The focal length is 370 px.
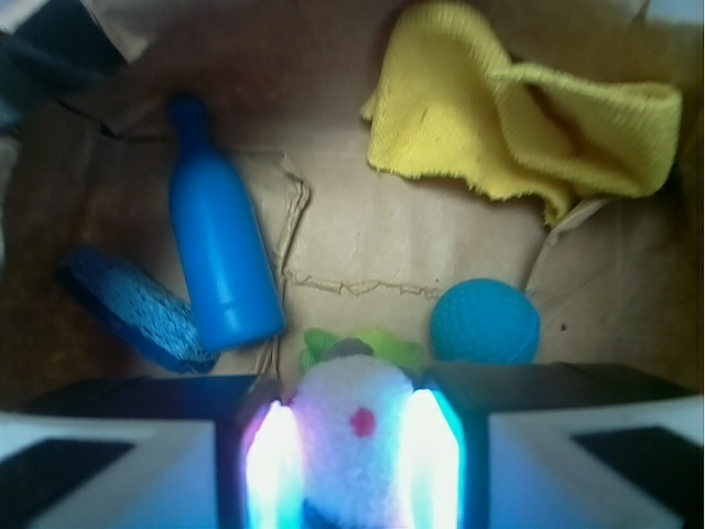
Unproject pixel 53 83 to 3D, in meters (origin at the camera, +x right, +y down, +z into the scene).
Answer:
(-0.067, -0.044, 0.079)

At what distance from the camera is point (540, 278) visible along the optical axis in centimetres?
16.1

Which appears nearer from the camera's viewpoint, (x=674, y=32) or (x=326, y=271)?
(x=674, y=32)

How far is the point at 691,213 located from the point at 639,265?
3.6 centimetres

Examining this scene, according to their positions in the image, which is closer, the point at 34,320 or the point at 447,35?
the point at 447,35

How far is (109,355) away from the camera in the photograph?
169 millimetres

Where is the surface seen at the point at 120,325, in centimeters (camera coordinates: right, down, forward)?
(-8.6, 2.2, 14.2)

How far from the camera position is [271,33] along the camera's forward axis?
133 mm

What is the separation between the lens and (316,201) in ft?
0.555

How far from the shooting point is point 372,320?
0.540 ft

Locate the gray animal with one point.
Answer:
(351, 424)

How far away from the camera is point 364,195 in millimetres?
169

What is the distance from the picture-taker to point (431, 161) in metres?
0.158

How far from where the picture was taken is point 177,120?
0.517 ft

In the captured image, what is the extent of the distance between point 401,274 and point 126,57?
0.418 ft

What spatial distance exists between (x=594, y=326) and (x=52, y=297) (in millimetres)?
243

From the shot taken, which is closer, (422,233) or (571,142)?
(571,142)

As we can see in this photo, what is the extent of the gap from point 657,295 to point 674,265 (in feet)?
0.051
